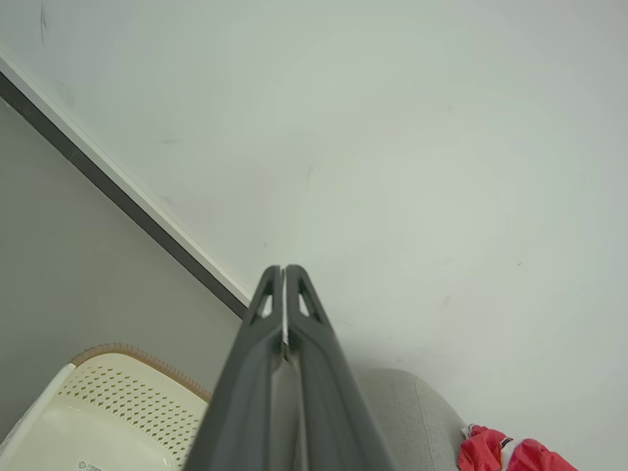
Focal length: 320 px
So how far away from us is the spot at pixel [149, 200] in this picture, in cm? Close to 63.5 centimetres.
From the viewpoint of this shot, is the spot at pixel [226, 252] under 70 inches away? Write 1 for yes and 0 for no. 1
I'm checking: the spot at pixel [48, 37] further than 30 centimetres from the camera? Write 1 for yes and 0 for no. 1
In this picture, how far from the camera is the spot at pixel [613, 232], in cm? That's 63.9 centimetres.
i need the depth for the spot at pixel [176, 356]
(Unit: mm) About 582 millimetres.
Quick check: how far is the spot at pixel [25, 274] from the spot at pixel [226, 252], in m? Around 0.365 metres, point to point.
